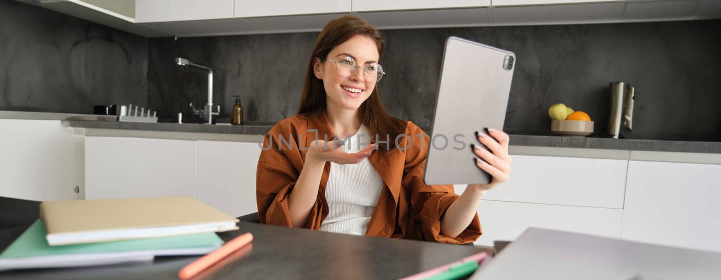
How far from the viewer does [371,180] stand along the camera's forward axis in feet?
3.83

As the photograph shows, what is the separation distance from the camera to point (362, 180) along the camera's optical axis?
117cm

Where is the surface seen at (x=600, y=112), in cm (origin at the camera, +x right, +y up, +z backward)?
(119, 14, -231)

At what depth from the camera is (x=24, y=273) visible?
0.39m

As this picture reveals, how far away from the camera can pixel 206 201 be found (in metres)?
2.28

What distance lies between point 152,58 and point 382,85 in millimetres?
1619

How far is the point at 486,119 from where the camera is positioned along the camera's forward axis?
2.52 feet

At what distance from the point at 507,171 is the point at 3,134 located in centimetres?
236

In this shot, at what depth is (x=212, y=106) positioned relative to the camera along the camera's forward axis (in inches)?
116

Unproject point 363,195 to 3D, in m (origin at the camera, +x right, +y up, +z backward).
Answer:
(0.01, -0.14, -1.15)

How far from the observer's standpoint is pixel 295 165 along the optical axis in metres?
1.14

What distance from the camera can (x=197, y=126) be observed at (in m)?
2.24

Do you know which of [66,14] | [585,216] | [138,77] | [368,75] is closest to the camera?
[368,75]

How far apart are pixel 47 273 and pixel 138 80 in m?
3.02

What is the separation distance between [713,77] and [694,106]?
0.15 metres

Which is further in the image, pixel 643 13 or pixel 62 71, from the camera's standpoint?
pixel 62 71

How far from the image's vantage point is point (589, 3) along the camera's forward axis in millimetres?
1998

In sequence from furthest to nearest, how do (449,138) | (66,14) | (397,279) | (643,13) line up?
1. (66,14)
2. (643,13)
3. (449,138)
4. (397,279)

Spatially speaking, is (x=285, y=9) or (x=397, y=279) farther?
(x=285, y=9)

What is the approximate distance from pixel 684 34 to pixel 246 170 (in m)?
2.14

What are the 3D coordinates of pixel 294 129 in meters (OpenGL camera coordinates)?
(-0.17, 0.03, -1.19)

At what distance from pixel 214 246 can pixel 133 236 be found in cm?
8

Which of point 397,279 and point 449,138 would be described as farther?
point 449,138
